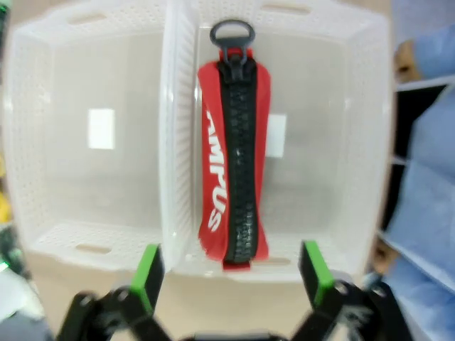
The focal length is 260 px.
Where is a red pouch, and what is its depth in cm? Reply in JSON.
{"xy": [234, 83], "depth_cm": 19.8}
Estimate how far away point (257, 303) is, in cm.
35.7
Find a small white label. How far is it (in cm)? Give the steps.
Pixel: (277, 120)
Edge pixels: (274, 157), (278, 114)
Size in pixels = sqrt((278 - 274)^2 + (157 - 114)^2) = 43 px
Real size ≈ 5.1 cm
Distance = focal length * real size / size in pixels = 260 * 5.1 / 43 = 30.8 cm
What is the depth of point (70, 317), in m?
0.080
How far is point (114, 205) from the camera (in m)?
0.322
